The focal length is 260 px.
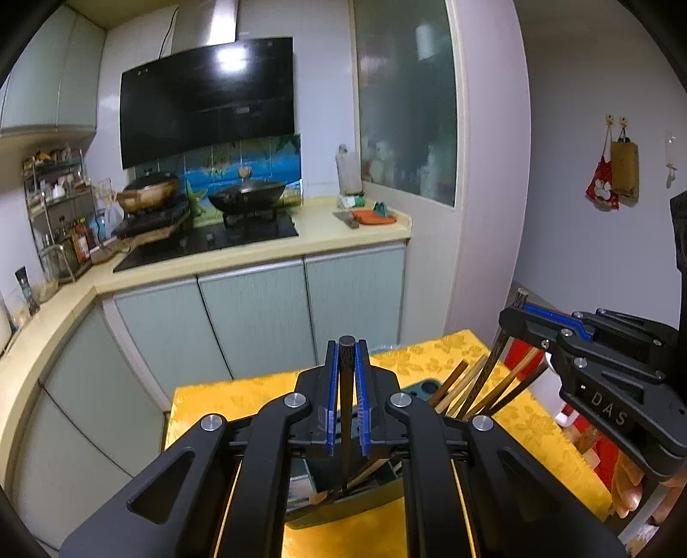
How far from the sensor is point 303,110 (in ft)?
3.581

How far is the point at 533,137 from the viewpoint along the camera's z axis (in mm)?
1372

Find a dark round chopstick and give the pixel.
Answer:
(346, 386)

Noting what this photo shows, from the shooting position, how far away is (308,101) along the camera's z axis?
1.074m

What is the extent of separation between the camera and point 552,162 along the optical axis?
1298 millimetres

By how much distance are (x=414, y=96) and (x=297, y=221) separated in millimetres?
673

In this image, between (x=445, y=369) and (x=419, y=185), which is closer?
(x=445, y=369)

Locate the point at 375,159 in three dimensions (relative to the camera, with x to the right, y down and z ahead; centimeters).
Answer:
(14.7, -57.6, 111.0)

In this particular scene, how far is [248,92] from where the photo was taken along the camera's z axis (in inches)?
34.29

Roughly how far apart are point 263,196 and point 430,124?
24.62 inches

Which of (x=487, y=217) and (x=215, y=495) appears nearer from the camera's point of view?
(x=215, y=495)

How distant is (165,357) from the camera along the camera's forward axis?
0.847 metres

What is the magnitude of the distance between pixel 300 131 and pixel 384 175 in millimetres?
486

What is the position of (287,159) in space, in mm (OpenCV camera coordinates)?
(-272, -621, 1188)

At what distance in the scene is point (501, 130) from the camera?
1.829 ft

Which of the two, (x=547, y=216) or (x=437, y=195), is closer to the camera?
(x=437, y=195)

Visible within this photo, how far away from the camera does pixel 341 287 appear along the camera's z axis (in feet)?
3.121

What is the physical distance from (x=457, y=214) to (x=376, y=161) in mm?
594
